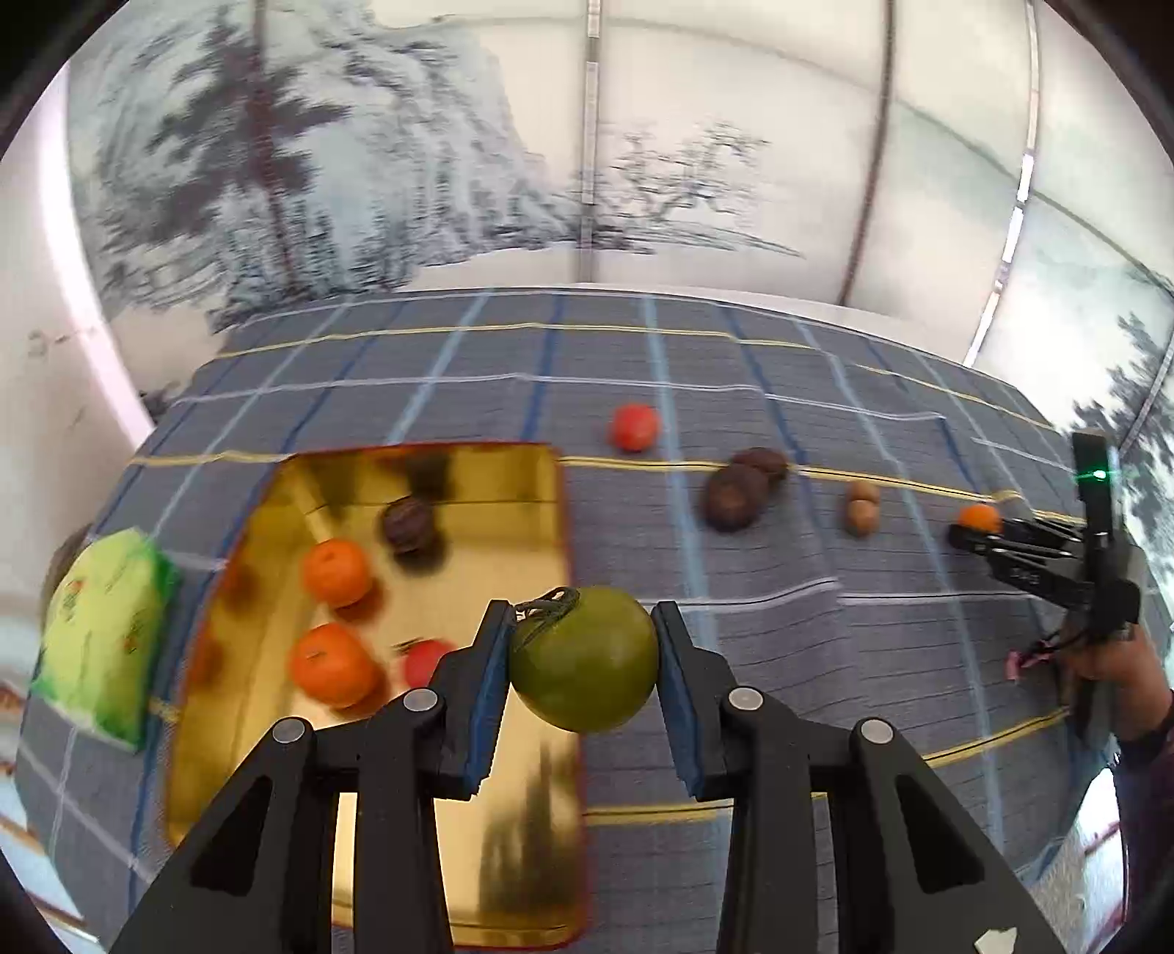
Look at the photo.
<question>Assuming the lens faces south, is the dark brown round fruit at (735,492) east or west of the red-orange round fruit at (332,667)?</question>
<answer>west</answer>
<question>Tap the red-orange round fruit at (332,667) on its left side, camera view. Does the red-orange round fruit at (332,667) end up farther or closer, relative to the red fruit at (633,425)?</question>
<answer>closer</answer>
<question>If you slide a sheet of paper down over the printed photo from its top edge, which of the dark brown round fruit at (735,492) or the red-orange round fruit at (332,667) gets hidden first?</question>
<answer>the dark brown round fruit</answer>
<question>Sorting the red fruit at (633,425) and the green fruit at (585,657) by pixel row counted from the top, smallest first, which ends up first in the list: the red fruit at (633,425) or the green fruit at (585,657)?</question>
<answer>the red fruit</answer>
